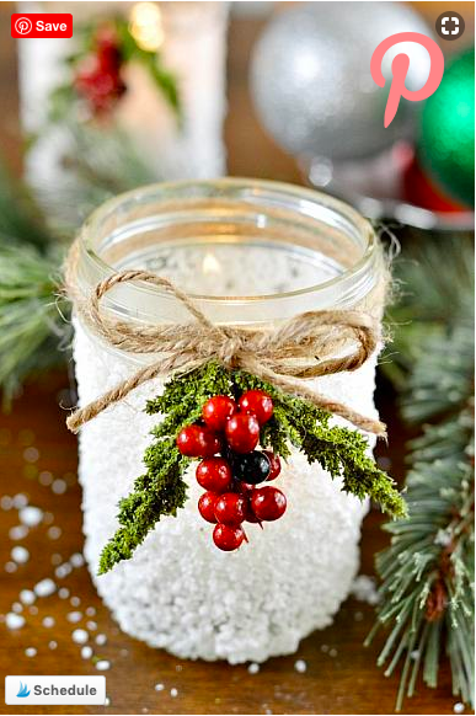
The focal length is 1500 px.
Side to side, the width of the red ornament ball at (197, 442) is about 0.011 metres.
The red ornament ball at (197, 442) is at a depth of 0.395 metres.
